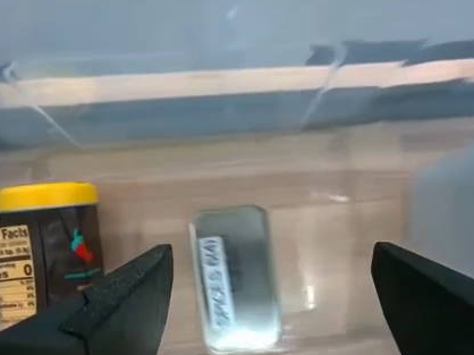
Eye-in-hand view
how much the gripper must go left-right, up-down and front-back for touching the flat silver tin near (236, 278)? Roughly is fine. Left 0.01 m, down 0.07 m, forward 0.10 m.
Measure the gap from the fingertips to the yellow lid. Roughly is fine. 0.13 m.
